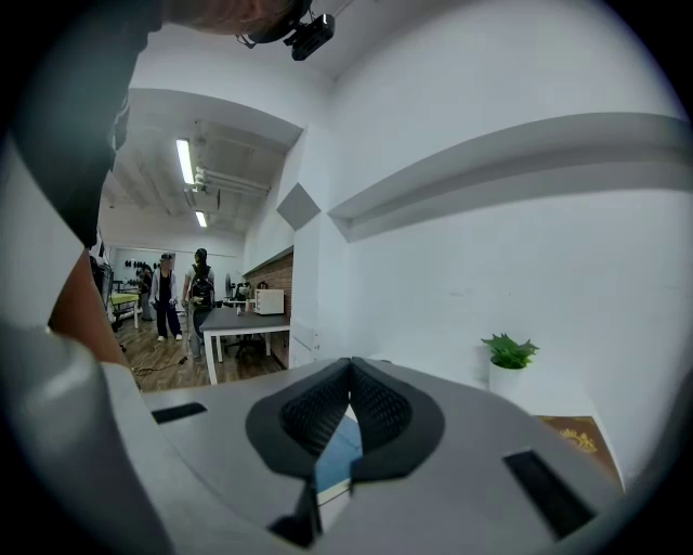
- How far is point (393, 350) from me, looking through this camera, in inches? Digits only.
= 26.4
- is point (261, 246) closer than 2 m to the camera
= No.
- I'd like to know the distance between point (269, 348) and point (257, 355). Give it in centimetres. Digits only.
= 23.9
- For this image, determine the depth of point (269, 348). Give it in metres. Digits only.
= 2.114
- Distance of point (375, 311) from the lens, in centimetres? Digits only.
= 76.3
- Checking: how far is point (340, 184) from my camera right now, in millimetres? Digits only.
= 774
